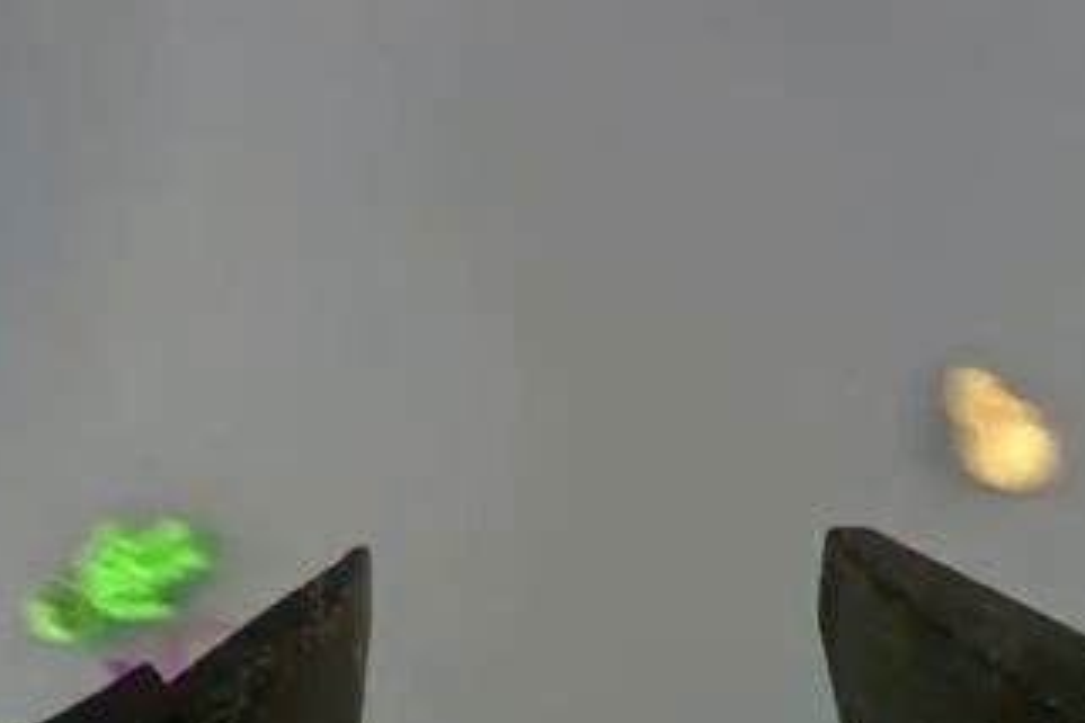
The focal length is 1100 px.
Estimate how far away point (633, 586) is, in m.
0.220
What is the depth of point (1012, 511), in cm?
21.9
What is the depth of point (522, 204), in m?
0.242
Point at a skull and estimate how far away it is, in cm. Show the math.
Pixel: (1002, 434)
Opposite edges: (945, 384), (1045, 484)
Apparent span = √((1045 - 945)² + (484 - 384)²) = 141 px
Real span ≈ 2.7 cm
Distance from the camera = focal length × real span / apparent span = 1100 × 2.7 / 141 = 21.1 cm
